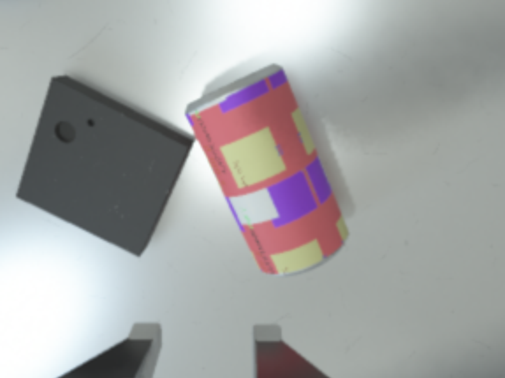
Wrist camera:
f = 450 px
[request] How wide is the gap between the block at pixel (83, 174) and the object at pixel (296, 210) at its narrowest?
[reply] around 14 millimeters
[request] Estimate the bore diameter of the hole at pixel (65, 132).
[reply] around 15 millimeters
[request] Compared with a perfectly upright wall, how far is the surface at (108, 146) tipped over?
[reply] around 90 deg
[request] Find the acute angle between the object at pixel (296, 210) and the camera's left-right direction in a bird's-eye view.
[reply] around 66 deg
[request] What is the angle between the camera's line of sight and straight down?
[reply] around 18 deg
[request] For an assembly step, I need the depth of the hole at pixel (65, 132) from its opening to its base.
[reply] around 7 millimeters
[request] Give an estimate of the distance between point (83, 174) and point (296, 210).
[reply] around 157 millimeters
